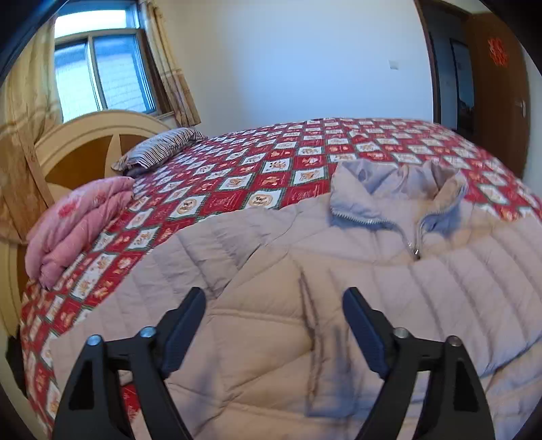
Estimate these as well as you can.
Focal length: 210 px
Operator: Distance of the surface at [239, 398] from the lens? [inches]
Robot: Approximately 4.5 in.
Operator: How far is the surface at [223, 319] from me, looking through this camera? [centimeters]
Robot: About 17.8 cm from the camera.
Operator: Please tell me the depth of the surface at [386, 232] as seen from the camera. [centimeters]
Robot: It's 26.0 cm away.
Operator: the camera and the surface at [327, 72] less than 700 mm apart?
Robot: no
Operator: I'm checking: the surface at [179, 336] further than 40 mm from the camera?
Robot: yes
